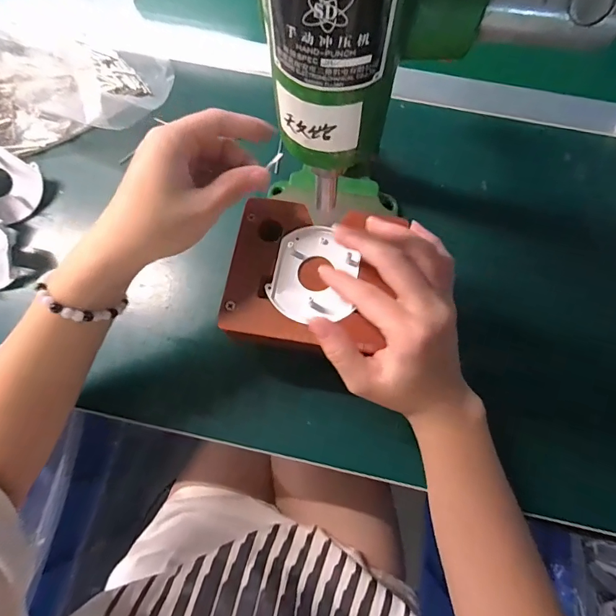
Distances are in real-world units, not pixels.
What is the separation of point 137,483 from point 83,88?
67.7cm

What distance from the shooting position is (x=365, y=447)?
0.319 meters

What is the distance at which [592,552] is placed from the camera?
0.593 m

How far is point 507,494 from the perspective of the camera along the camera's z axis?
28.0 centimetres

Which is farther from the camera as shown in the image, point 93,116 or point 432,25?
point 93,116

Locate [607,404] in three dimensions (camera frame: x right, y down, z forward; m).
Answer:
(0.256, 0.082, 0.357)

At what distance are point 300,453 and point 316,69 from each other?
28.1 cm

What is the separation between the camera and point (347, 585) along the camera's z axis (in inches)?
15.73

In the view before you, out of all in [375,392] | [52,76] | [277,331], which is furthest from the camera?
[52,76]

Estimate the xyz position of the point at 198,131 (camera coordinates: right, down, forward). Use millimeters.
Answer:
(-62, -100, 229)

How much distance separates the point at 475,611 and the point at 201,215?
31.0 cm

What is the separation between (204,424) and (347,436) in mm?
116

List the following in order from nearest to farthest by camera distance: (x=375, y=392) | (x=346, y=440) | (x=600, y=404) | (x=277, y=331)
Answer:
(x=375, y=392), (x=277, y=331), (x=346, y=440), (x=600, y=404)

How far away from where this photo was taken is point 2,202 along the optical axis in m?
0.362

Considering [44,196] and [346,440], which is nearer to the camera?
[346,440]

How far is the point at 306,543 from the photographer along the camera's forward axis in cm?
41.4

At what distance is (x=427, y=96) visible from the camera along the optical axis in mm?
399

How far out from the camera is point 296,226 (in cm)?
29.3

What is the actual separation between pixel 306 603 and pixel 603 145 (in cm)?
51.7

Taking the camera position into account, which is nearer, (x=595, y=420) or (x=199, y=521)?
(x=595, y=420)

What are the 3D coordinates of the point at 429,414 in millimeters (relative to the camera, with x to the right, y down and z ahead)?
(76, 66, 264)

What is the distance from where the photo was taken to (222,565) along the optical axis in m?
0.391

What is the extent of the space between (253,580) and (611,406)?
0.345 metres
